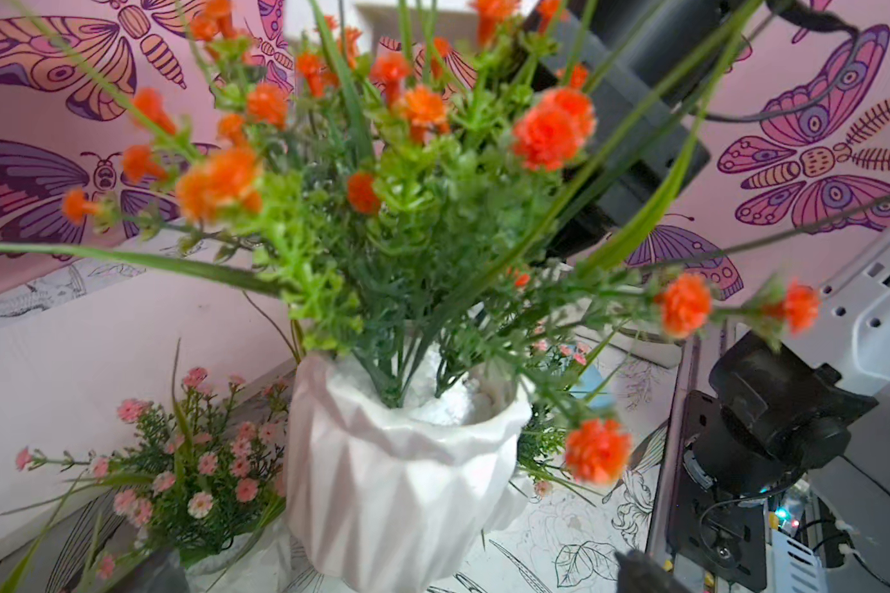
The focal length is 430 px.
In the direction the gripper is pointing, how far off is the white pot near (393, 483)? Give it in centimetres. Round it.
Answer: Approx. 4 centimetres.
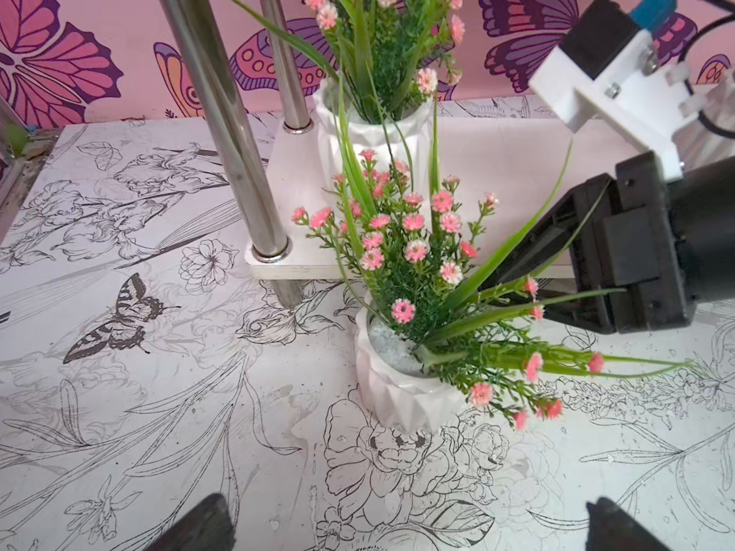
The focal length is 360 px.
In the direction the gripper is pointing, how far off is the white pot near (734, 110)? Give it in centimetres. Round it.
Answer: Approx. 26 centimetres.
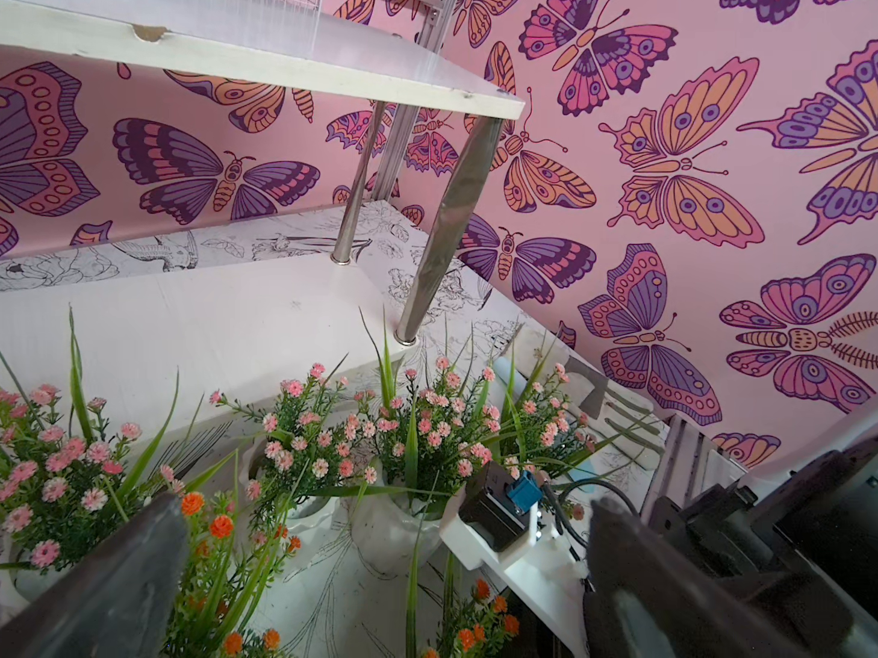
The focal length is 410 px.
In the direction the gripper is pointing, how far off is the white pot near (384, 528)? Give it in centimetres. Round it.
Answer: Approx. 16 centimetres.
